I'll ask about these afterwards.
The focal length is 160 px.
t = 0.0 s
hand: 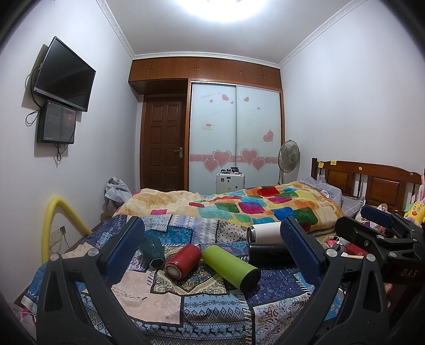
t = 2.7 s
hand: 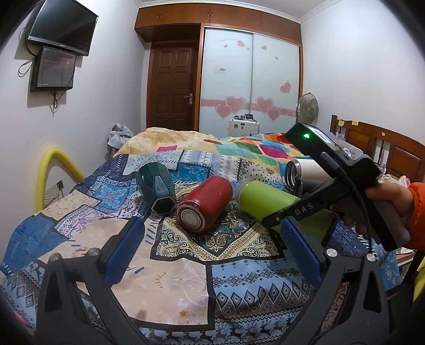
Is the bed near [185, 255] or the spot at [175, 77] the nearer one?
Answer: The bed near [185, 255]
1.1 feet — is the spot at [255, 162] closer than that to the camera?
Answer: No
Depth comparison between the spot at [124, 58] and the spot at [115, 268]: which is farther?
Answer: The spot at [124, 58]
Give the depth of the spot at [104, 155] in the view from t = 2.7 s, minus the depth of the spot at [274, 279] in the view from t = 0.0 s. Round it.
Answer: 4 feet
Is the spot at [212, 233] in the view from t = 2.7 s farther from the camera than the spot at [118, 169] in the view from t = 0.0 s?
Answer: No
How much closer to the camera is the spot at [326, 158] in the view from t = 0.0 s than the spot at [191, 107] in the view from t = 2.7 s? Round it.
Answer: 4 feet
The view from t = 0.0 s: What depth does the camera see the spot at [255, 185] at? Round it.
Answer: Approx. 8 feet
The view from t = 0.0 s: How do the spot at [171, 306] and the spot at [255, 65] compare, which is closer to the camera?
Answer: The spot at [171, 306]
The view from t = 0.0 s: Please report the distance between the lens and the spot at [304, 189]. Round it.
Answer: Approx. 4 feet
